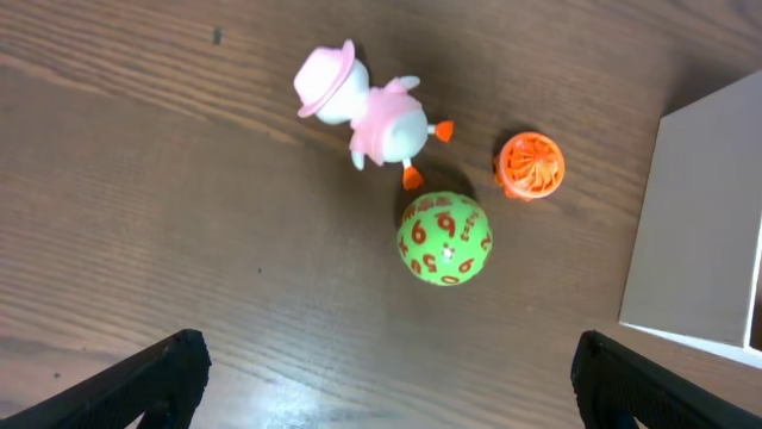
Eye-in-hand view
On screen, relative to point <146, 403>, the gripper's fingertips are higher.
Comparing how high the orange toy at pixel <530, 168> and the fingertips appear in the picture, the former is higher.
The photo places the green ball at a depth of 24.6 cm.
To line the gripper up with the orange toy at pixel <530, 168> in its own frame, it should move 11.3 cm right and 2.7 cm down.
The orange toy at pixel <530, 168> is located 24.3 cm from the end effector's fingertips.
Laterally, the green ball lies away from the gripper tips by 4.0 cm right.
